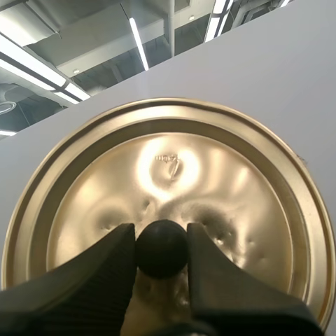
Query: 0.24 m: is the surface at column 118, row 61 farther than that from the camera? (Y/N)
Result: Y.
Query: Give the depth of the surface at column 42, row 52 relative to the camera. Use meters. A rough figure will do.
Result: 0.44 m.
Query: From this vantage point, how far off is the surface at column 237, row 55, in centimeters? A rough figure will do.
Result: 18 cm.
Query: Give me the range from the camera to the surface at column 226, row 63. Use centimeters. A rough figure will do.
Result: 18 cm.
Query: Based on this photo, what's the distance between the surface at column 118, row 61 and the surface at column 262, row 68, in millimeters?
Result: 348 mm.
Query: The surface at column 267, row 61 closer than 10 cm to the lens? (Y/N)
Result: N.
